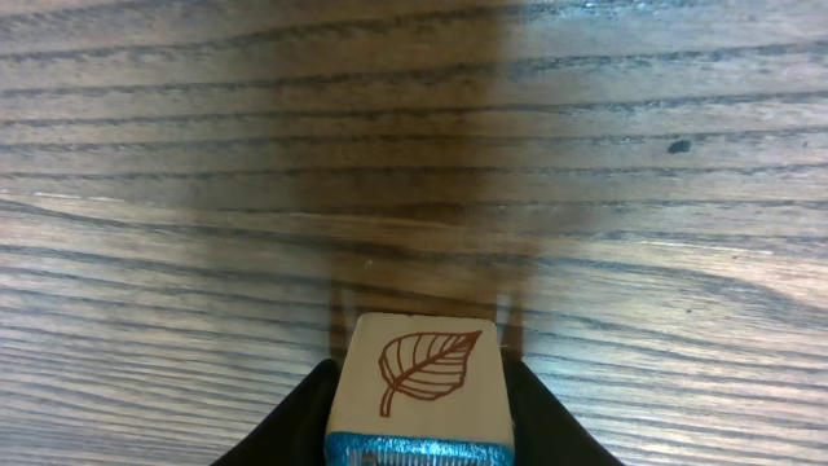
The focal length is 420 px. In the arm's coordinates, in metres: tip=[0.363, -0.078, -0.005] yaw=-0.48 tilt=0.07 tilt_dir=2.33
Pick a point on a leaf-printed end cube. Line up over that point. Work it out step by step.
Leaf-printed end cube: pixel (421, 401)
Going straight down, the gripper lands at: (412, 371)
Gap right in the image ≈ 0.003 m
Gap up in the image ≈ 0.015 m (measured parallel to the ground, though from here the point appears below the landing spot)
Image right, in the arm's axes = (cos(yaw), sin(yaw)) = (cos(-0.48), sin(-0.48)) = (0.887, -0.462)
Image up, in the arm's axes = (-sin(yaw), cos(yaw)) = (0.462, 0.887)
Move = gap right · image right + gap up · image up = 0.003 · (0.887, -0.462) + 0.015 · (0.462, 0.887) = (0.010, 0.012) m
Target = tip + move = (0.363, -0.078) + (0.010, 0.012) = (0.373, -0.066) m
Length of the move = √(0.010² + 0.012²) = 0.016 m
Already lined up (within 0.02 m)? 0.016 < 0.02, so yes
